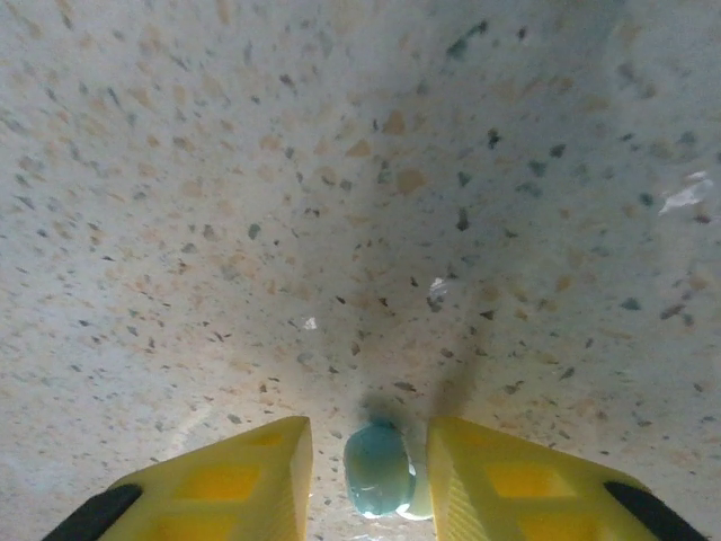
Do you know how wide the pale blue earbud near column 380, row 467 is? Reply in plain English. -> The breadth of the pale blue earbud near column 380, row 467 is about 0.014 m.
